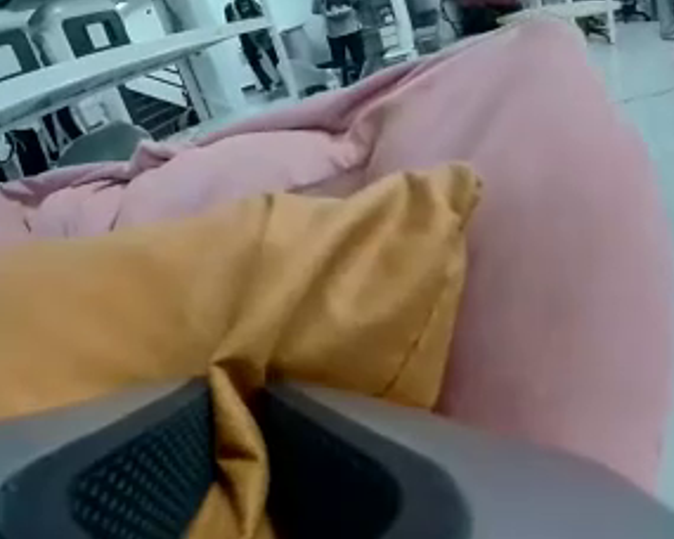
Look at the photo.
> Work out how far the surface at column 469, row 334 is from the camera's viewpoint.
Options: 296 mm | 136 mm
136 mm
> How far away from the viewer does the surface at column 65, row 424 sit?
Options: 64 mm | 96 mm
64 mm
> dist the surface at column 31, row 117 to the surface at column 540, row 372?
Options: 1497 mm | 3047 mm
1497 mm
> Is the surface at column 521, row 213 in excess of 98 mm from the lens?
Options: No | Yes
Yes
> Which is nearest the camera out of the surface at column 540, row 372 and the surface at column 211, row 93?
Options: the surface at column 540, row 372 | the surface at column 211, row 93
the surface at column 540, row 372
